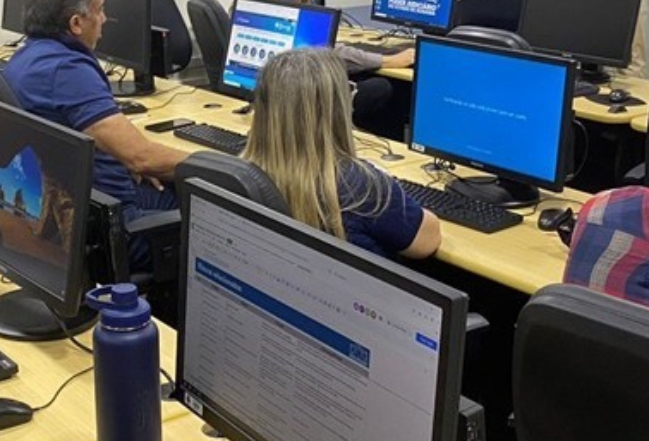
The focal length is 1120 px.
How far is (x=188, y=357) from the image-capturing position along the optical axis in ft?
5.45

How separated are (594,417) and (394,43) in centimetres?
434

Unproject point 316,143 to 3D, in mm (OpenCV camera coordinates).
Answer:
(-19, -168, 2458)

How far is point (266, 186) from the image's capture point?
236cm

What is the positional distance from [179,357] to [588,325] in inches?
23.9

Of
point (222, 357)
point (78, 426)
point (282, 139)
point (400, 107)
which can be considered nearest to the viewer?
point (222, 357)

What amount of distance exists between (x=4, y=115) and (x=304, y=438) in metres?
1.07

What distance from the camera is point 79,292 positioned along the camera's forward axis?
6.59ft

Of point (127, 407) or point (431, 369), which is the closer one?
point (431, 369)

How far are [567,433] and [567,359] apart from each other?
0.50ft

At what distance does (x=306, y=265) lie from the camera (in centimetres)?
138

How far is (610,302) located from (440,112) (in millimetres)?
1768

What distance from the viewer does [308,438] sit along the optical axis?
144 centimetres

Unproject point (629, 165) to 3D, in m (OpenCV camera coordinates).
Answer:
(1.21, -0.22, 4.62)

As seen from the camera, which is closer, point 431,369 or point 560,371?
point 431,369

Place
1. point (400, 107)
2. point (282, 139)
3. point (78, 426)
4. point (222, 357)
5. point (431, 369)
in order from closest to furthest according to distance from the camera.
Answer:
point (431, 369) < point (222, 357) < point (78, 426) < point (282, 139) < point (400, 107)

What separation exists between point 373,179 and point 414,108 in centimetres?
94

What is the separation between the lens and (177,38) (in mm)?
5593

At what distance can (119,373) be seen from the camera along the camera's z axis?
1563 mm

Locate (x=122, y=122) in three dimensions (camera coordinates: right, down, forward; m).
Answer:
(-0.62, -0.30, 3.42)

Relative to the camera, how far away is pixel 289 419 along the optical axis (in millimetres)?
1472

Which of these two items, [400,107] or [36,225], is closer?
[36,225]

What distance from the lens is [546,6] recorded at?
15.8 feet
